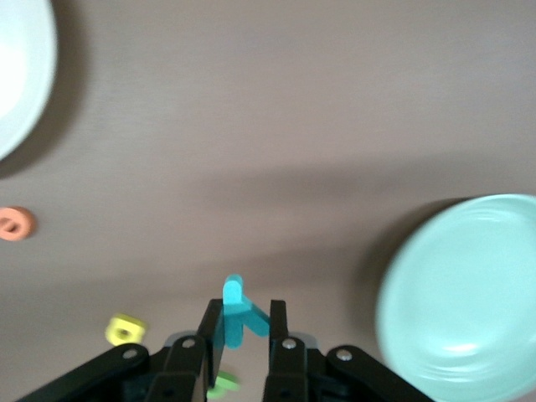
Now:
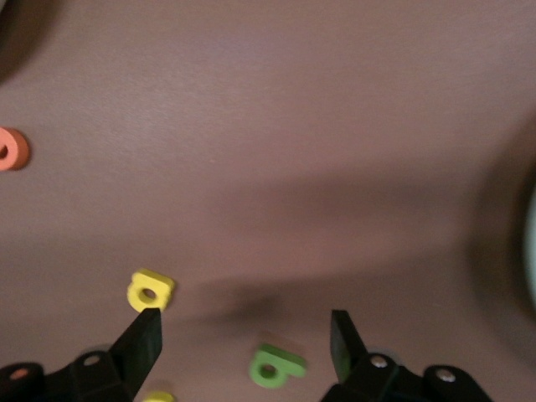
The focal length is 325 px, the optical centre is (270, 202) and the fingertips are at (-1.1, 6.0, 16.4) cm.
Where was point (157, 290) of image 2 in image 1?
[131, 330]
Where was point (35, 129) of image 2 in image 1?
[41, 208]
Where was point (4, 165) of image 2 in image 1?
[14, 236]
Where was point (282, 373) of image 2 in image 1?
[222, 388]
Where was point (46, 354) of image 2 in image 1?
[39, 379]
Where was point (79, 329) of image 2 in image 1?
[66, 358]
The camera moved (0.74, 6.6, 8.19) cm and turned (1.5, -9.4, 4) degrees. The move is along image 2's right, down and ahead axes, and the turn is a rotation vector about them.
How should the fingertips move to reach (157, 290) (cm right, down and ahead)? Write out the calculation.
In image 1: (131, 330)
Lens distortion: small
Without the rotation = (131, 330) rotated by (-1.5, 9.4, -4) degrees = (198, 340)
Shift in y = 340 − 290 = 50 px
Pixels from centre = 340 − 202 = 138 px
Depth = (focal length × move down − pixels from centre × move ahead) ÷ shift = (325 × 6.6 − 138 × 8.19) ÷ 50 = (2145 − 1130.22) ÷ 50 = 1014.78 ÷ 50 = 20.3 cm
Right of the camera = (x − centre x) × depth ÷ focal length = (157 − 270) × 20.3 ÷ 325 = -7.1 cm
Down from the camera = (y − centre y) × depth ÷ focal length = (290 − 202) × 20.3 ÷ 325 = 5.5 cm
Offset = (right, down, depth) − fingertips = (-7.1, 5.5, 20.3) − (-1.1, 6.0, 16.4) = (-6.0, -0.5, 3.9) cm
Between the fingers? no
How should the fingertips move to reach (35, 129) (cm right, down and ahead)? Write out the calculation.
In image 1: (41, 208)
Lens distortion: small
Without the rotation = (41, 208) rotated by (-1.5, 9.4, -4) degrees = (114, 228)
Shift in y = 228 − 129 = 99 px
Pixels from centre = 228 − 202 = 26 px
Depth = (focal length × move down − pixels from centre × move ahead) ÷ shift = (325 × 6.6 − 26 × 8.19) ÷ 99 = (2145 − 212.94) ÷ 99 = 1932.06 ÷ 99 = 19.5 cm
Right of the camera ≈ -14.3 cm
Down from the camera ≈ -4.4 cm
Offset = (right, down, depth) − fingertips = (-14.3, -4.4, 19.5) − (-1.1, 6.0, 16.4) = (-13.2, -10.4, 3.1) cm
Between the fingers? no
